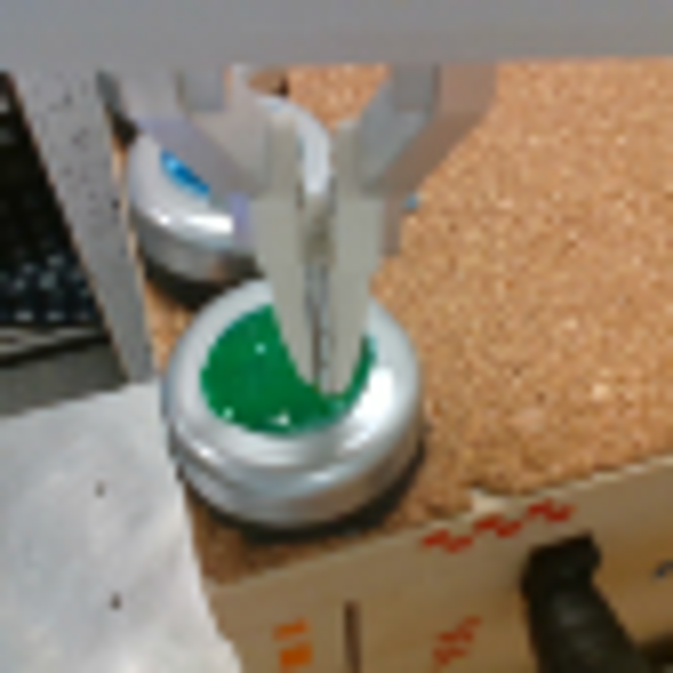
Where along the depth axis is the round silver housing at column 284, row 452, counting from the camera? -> The camera is 20.2 centimetres from the round silver housing at column 284, row 452.
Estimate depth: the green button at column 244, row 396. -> It's 20.8 centimetres away.
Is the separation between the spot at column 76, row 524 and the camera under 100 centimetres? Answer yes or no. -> Yes.
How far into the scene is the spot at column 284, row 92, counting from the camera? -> It's roughly 33.1 centimetres from the lens.
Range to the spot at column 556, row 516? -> Depth: 25.4 centimetres.
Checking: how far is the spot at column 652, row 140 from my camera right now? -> 32.0 centimetres.
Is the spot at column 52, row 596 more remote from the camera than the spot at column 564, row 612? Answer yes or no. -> Yes.
